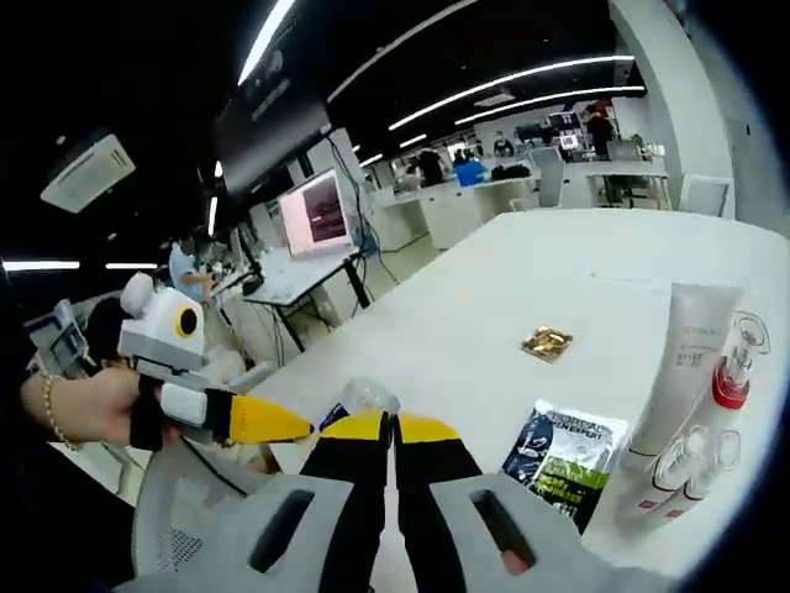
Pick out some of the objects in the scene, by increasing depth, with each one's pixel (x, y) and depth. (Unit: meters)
gold foil packet: [547, 344], 0.328 m
white desk: [288, 278], 0.702 m
computer monitor: [314, 218], 0.734 m
white mesh chair: [551, 164], 1.597 m
white desk: [451, 213], 2.699 m
computer monitor: [567, 120], 3.012 m
computer monitor: [570, 141], 3.158 m
computer monitor: [527, 131], 3.721 m

